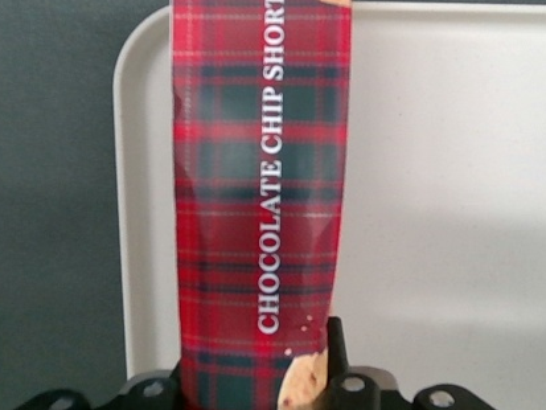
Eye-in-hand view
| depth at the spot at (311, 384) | 11.0 centimeters. |
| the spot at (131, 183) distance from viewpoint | 21.0 centimeters. |
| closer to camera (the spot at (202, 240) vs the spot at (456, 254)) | The spot at (202, 240). |
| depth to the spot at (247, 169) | 10.2 centimeters. |
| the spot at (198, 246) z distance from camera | 10.7 centimeters. |
